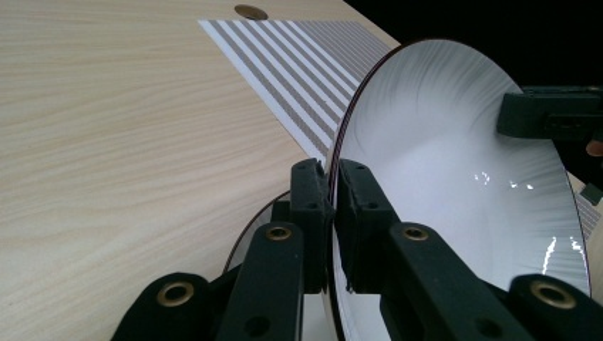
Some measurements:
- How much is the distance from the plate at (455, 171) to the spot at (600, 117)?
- 7.1 cm
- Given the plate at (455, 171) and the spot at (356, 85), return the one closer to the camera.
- the plate at (455, 171)
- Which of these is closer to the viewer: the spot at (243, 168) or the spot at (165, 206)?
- the spot at (165, 206)
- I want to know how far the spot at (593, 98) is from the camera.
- 15.6 cm
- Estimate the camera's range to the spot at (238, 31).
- 39.2 cm
